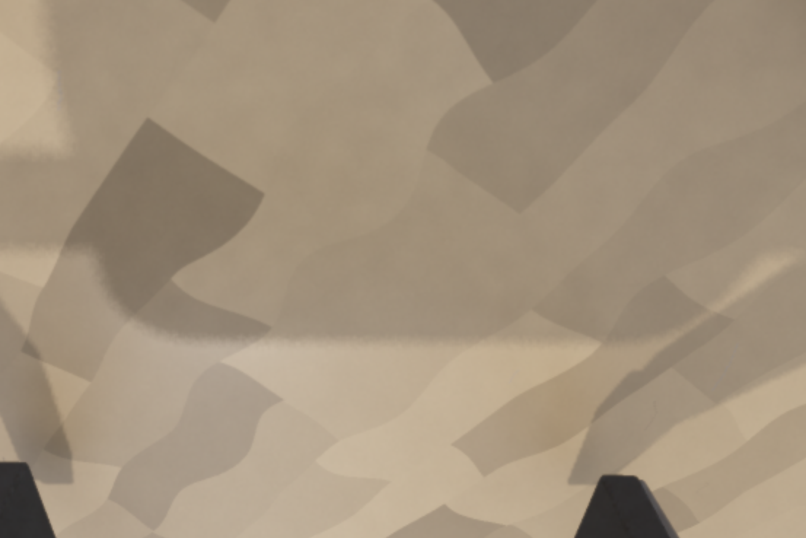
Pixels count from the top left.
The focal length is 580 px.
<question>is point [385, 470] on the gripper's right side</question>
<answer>yes</answer>
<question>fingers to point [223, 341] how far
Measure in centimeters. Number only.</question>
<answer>3.8</answer>
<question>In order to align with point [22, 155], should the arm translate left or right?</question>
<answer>left</answer>
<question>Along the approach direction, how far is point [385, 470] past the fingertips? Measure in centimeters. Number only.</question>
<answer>1.0</answer>
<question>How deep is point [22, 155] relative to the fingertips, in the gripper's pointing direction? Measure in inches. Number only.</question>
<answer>0.3</answer>
